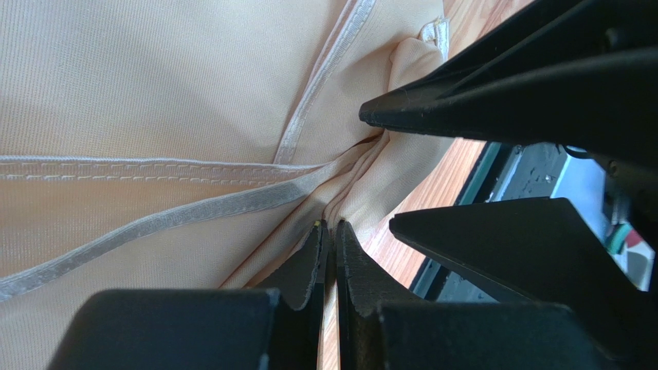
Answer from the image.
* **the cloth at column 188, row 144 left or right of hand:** left
